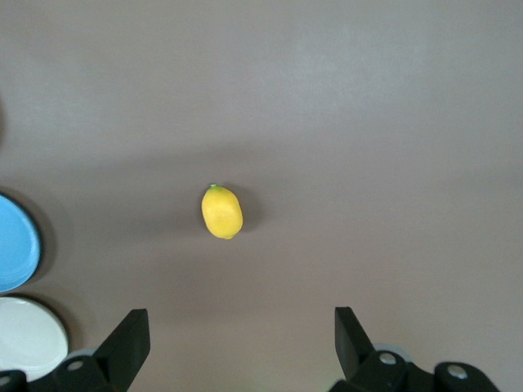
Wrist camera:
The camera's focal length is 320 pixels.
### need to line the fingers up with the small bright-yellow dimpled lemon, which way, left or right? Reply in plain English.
left

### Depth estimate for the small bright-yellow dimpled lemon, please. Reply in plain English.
It's about 49.3 cm away.

